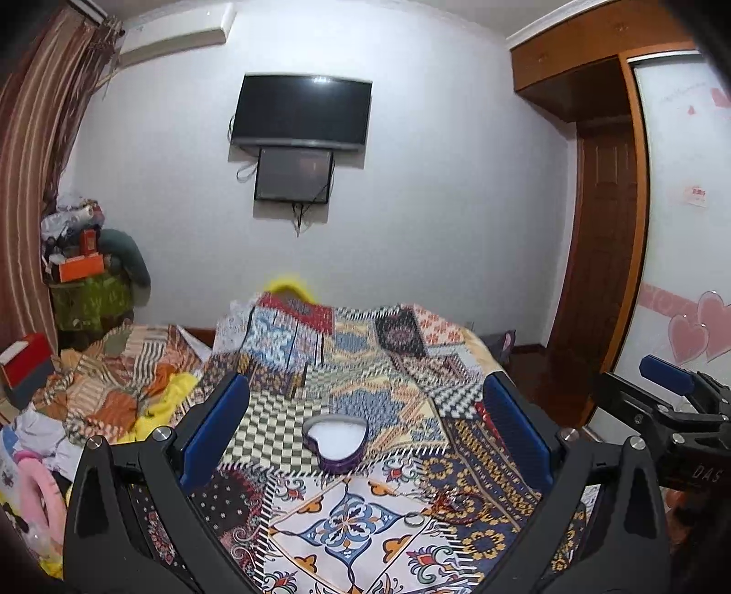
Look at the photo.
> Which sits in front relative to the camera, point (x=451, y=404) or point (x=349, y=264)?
Point (x=451, y=404).
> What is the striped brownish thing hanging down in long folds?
A curtain.
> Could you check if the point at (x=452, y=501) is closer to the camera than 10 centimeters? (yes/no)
No.
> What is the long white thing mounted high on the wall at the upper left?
It is a wall-mounted air conditioner.
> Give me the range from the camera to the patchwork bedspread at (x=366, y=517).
22.9 centimeters.
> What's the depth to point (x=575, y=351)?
164.2 centimeters.
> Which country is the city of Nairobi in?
Kenya.
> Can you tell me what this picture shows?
It shows a cluttered bedroom seen past black and blue gripper fingers, with a colorful patterned cloth spread out in front, a heart-shaped container on it, and screens on the far wall.
